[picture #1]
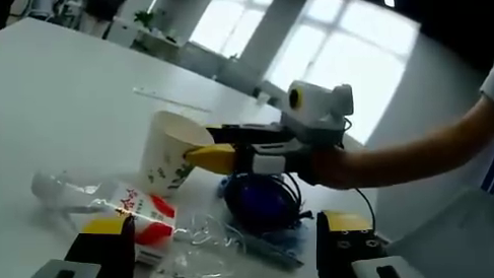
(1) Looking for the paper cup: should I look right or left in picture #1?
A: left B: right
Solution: A
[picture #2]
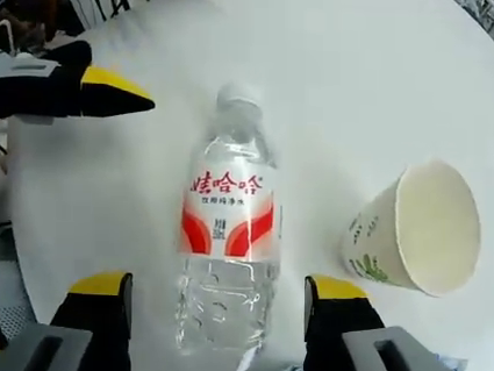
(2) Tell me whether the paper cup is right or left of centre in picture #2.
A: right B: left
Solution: A
